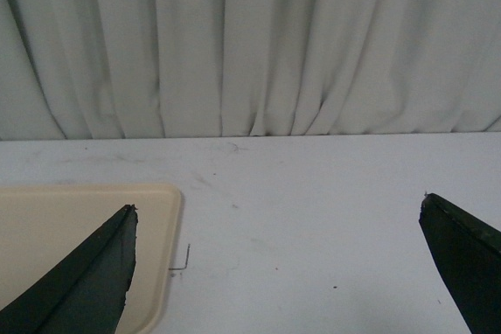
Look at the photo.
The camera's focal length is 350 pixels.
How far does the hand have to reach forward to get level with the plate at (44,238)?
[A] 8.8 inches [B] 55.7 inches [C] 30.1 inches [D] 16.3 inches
A

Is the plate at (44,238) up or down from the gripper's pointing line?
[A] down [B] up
A

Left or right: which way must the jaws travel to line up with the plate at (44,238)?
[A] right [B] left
B

